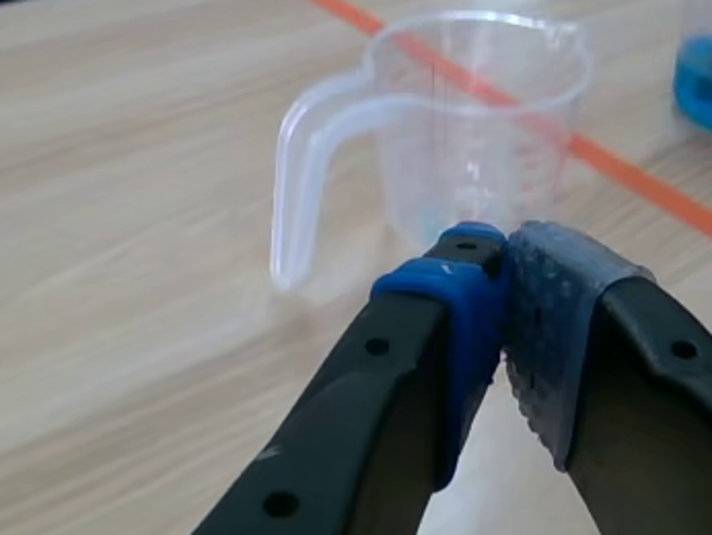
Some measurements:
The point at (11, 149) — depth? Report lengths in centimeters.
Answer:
Maybe 44.2 centimeters.
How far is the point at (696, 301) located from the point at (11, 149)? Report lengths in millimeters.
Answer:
About 353 millimeters, straight-line.
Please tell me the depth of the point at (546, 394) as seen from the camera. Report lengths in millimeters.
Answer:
It's about 106 millimeters away.
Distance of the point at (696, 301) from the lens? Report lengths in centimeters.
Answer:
Roughly 34.3 centimeters.
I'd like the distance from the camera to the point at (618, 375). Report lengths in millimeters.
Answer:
Close to 87 millimeters.
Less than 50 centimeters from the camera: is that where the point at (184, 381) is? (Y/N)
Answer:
Y.
